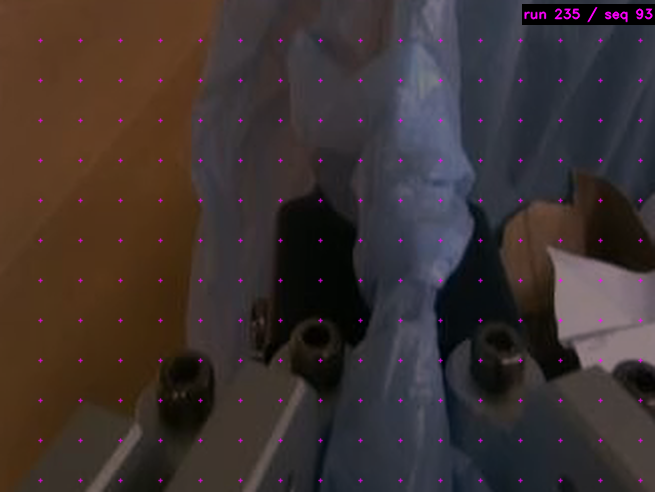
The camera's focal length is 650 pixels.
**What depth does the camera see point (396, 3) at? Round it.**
0.11 metres

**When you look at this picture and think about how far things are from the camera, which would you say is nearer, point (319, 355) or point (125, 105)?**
point (319, 355)

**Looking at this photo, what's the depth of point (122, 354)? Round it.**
0.42 metres

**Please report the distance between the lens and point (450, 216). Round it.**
0.10 metres

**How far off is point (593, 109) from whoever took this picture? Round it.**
0.22 metres

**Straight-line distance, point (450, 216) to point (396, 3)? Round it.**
0.03 metres

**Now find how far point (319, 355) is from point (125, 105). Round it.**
0.43 metres

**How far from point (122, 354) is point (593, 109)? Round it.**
0.31 metres

